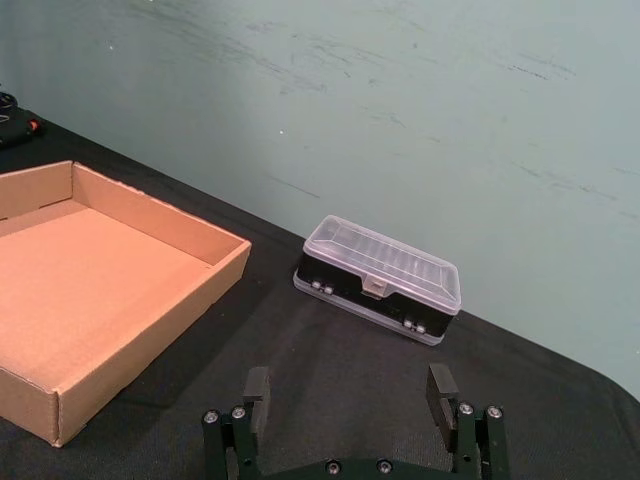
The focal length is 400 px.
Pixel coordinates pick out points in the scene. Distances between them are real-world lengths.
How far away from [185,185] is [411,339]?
33.0cm

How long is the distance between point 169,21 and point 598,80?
72.1cm

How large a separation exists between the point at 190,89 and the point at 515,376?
28.52 inches

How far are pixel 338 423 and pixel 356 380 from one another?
0.154 feet

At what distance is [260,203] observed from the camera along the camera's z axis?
2.622ft

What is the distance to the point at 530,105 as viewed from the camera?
58.3cm

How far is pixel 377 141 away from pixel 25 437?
605 mm

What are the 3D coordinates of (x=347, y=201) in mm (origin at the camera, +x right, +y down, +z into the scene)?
(53, -73, 735)

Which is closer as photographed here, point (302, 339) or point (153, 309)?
point (153, 309)

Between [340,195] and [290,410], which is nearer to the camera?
[290,410]

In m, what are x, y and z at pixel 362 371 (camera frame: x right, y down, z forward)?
(0.035, 0.106, 0.318)

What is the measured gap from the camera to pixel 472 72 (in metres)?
0.594

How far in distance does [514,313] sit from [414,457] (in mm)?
523

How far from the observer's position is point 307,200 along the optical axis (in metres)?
0.762

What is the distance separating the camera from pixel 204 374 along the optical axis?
26.3 cm

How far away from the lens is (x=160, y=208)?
369 millimetres

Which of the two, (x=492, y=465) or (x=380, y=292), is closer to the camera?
(x=492, y=465)

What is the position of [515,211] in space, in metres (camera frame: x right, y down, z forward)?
(0.320, -0.048, 0.640)

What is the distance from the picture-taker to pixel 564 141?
0.583 m

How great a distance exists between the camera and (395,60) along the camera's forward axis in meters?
0.624

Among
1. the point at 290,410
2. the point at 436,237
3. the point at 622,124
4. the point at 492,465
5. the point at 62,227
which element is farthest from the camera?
the point at 436,237

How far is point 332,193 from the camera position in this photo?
29.10 inches

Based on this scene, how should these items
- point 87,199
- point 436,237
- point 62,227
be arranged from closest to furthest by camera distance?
point 62,227
point 87,199
point 436,237
